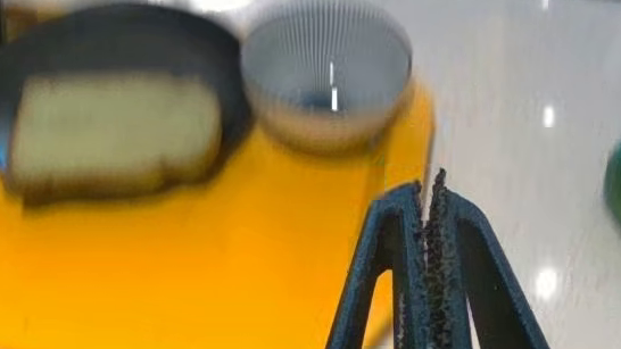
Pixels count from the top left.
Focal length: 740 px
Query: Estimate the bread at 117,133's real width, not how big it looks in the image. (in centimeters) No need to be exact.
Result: 13 centimeters
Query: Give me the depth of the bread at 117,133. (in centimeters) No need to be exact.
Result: 48 centimeters
